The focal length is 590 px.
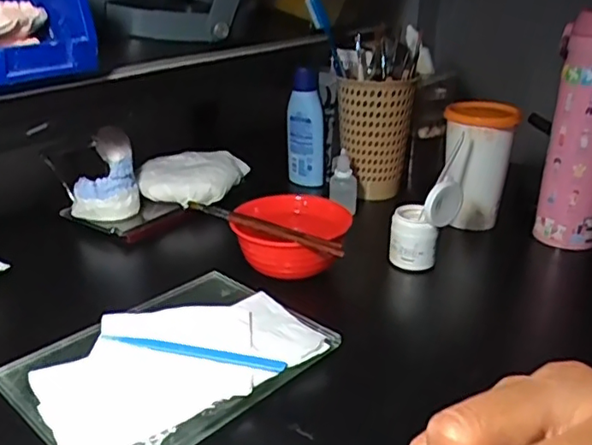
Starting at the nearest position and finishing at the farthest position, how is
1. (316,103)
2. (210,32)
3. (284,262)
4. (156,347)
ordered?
(156,347) < (284,262) < (210,32) < (316,103)

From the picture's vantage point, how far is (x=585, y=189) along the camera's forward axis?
1.833ft

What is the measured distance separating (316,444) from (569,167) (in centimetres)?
37.1

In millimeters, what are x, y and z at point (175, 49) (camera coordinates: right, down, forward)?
(-127, -184, 625)

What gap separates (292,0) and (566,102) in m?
0.36

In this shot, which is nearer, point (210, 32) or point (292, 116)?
point (210, 32)

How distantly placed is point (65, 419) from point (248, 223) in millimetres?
219

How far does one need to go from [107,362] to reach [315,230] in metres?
0.24

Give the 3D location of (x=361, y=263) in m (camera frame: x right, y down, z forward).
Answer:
(0.078, 0.049, 0.705)

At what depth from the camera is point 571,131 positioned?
21.55 inches

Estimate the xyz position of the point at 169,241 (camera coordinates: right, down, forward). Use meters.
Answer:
(-0.143, 0.022, 0.665)

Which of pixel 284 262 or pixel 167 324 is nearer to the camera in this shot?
pixel 167 324

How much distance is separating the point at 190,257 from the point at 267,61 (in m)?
0.26

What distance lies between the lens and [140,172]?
0.68 m

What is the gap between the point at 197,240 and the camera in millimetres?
649

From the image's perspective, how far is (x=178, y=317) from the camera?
1.445 feet

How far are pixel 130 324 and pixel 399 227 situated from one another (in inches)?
9.84

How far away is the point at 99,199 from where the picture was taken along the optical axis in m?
0.61

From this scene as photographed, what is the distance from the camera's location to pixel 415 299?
0.55 m

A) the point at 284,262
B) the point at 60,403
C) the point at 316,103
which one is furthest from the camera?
the point at 316,103

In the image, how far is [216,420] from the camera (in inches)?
14.53

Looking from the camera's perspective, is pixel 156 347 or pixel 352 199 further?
pixel 352 199

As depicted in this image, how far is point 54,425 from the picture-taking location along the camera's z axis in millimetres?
352
